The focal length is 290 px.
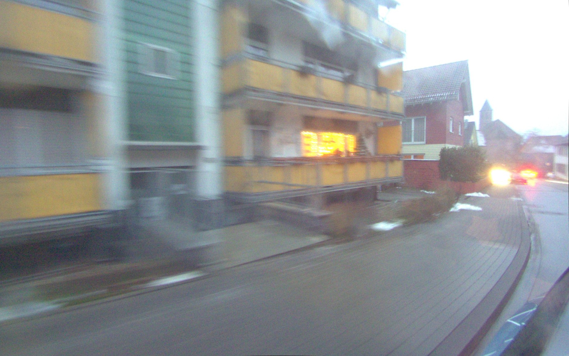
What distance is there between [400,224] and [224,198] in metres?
5.21

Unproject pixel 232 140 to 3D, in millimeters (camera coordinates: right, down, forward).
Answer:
(-1437, -981, 8803)

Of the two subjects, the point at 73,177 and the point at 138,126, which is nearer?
the point at 73,177

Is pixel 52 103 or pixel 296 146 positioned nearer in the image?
pixel 52 103

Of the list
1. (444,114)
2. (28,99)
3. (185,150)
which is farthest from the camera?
(444,114)

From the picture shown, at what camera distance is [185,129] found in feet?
28.4

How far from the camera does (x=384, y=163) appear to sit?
12.8m

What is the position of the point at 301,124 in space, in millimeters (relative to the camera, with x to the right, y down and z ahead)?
(826, -1890, 11579)

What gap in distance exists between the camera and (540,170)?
67863mm

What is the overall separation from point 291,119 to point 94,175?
7120 millimetres

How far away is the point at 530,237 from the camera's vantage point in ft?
22.1

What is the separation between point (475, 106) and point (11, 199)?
107ft

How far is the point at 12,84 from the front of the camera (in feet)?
20.0

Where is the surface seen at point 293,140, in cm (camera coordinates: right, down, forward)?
(48, -126, 1135)

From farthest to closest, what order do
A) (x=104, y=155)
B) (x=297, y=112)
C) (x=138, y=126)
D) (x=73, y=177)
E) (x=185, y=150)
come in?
1. (x=297, y=112)
2. (x=185, y=150)
3. (x=138, y=126)
4. (x=104, y=155)
5. (x=73, y=177)

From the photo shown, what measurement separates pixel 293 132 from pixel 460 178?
13324mm

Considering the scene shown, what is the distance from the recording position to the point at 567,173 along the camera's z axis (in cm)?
5074

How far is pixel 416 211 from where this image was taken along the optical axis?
27.9ft

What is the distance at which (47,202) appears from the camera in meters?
5.35

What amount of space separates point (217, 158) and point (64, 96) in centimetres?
410

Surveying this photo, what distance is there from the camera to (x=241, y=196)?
8.58m

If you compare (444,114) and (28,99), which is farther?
(444,114)

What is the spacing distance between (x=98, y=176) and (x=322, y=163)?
22.0ft
